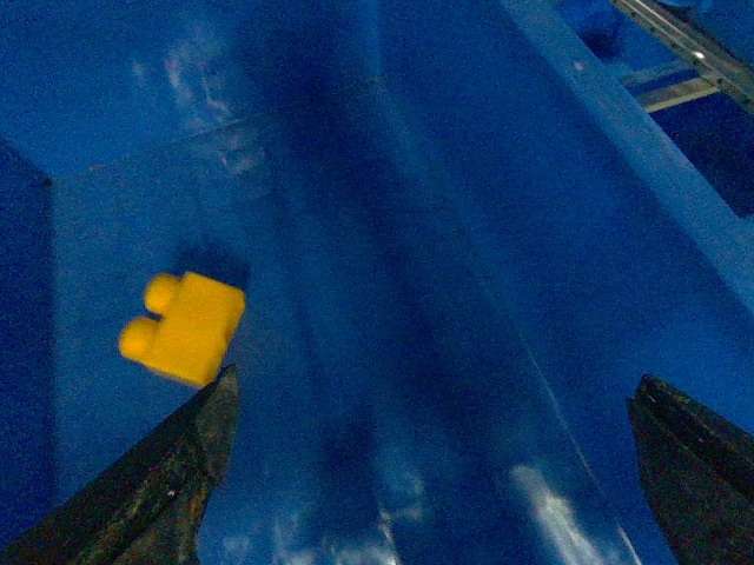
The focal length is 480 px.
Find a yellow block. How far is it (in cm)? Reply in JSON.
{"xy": [184, 344], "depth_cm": 26.4}
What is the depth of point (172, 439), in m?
0.078
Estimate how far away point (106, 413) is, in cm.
29.6
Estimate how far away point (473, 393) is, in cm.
29.1
